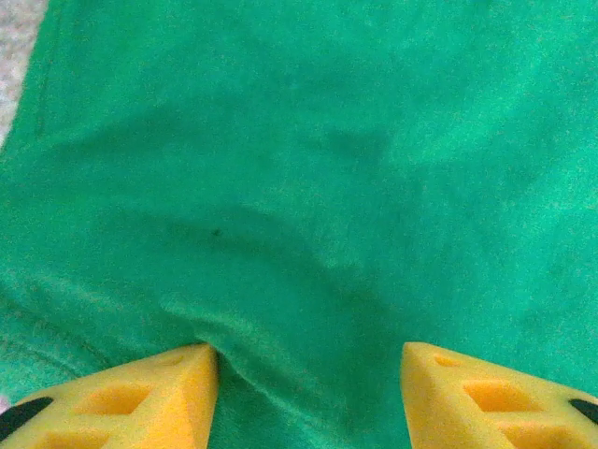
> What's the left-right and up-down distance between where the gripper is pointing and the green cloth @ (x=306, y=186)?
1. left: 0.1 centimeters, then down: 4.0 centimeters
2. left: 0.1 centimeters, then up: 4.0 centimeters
2
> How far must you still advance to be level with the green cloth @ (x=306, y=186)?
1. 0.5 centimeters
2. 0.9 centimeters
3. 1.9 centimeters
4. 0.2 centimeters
3
